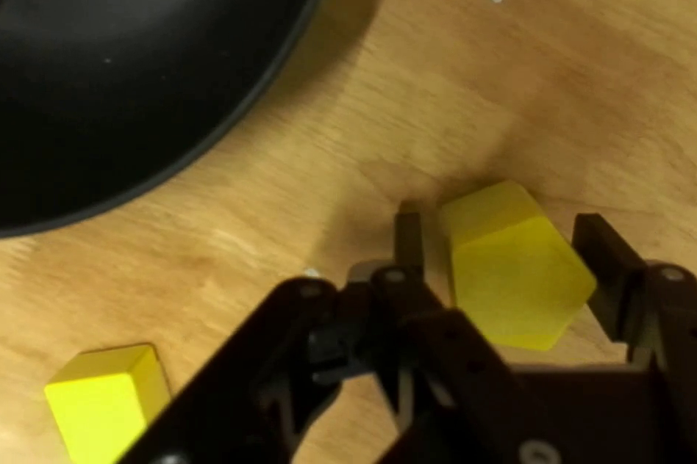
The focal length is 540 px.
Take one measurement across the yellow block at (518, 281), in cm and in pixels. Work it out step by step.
Real span ≈ 5.2 cm
Edge pixels: (451, 199), (562, 335)
Span in the image = √((562 - 451)² + (335 - 199)²) = 176 px
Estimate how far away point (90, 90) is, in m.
0.15
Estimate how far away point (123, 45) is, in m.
0.15
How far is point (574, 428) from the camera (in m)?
0.08
